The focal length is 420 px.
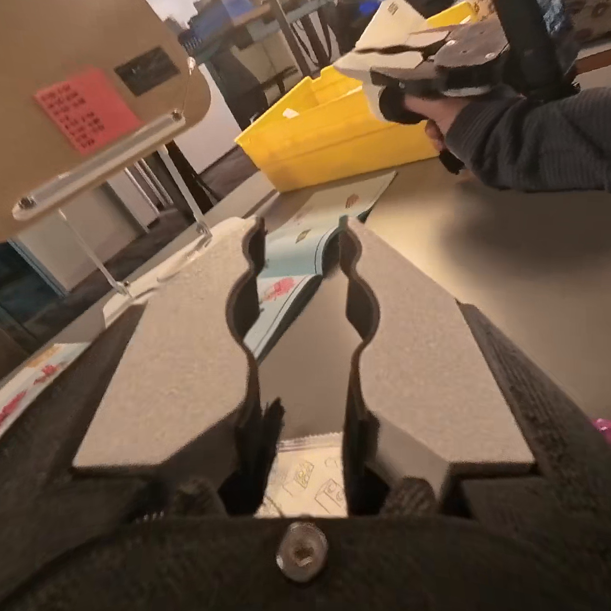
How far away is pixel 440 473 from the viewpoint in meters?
0.066

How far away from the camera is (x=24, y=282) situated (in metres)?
3.846

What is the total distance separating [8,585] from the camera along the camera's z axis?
0.055 metres

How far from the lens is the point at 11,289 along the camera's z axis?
3.795 m

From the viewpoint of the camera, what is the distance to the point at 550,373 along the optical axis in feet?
0.643

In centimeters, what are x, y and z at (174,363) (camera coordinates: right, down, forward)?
(-2.5, 1.0, 8.1)

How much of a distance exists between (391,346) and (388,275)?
0.025 meters

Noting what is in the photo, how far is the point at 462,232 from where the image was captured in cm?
31.7

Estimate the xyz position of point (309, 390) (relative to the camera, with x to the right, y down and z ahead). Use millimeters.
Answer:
(3, 49, 265)

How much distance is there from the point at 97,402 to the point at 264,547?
39 millimetres

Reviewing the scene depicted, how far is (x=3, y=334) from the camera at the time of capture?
8.228 feet

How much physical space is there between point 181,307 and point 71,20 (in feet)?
1.788

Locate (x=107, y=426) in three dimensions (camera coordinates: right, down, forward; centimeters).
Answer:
(-3.2, 1.9, 7.1)

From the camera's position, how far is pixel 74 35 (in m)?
0.456

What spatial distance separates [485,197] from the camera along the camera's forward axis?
1.105 ft
